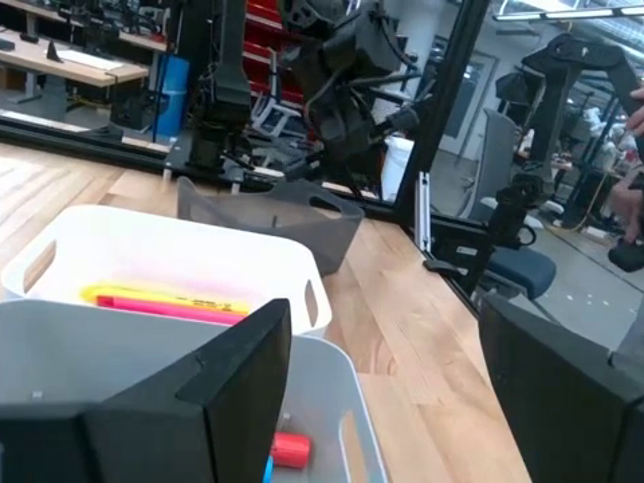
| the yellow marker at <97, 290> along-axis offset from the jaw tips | 23 centimetres |
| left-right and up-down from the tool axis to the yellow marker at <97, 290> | 22 centimetres left, 10 centimetres down |
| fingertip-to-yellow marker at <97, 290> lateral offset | 22 centimetres left |
